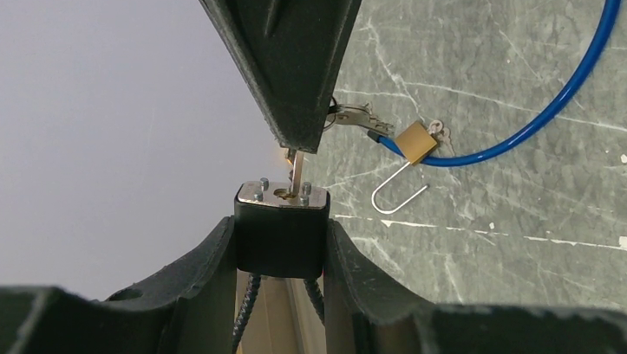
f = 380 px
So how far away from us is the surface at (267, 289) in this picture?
It's 556 millimetres away.
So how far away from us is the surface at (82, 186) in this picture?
It's 580 millimetres away.
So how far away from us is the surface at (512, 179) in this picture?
It's 440 millimetres away.
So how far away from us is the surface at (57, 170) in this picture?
It's 560 millimetres away.
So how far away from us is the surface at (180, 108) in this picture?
It's 673 millimetres away.
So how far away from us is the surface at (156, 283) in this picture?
It's 81 millimetres away.
